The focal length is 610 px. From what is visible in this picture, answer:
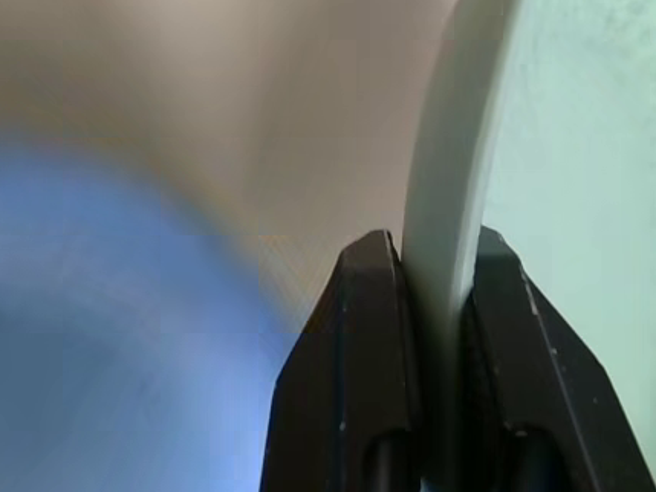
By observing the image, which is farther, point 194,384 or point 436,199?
point 194,384

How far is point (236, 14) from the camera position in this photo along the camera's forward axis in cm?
19.0

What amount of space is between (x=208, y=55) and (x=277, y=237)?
0.06 meters

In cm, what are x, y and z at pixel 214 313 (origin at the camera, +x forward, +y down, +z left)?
(15.2, 1.7, 2.8)

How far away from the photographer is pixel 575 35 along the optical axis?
144 millimetres

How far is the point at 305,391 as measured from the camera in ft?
0.21

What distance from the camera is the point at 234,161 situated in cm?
18.2

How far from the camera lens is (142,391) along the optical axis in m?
0.14

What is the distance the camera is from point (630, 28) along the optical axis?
6.40 inches

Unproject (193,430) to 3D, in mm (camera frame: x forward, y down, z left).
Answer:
(156, 46, 34)

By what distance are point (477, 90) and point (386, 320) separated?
0.096 ft

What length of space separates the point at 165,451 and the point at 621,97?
0.15 m

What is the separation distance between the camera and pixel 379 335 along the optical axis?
6.6cm

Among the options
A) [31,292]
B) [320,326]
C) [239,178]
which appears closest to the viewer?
[320,326]

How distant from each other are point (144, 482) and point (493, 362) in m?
0.11

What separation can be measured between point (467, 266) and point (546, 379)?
0.60 inches

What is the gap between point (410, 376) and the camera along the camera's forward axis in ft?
0.21

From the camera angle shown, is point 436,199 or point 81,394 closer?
point 436,199

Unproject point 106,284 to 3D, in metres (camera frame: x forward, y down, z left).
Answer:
(0.132, 0.008, 0.048)

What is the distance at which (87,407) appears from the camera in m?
0.14

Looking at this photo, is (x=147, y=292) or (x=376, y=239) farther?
(x=147, y=292)

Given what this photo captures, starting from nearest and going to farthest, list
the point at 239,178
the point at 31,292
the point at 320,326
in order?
1. the point at 320,326
2. the point at 31,292
3. the point at 239,178

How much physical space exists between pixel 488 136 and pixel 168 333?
10.2 centimetres
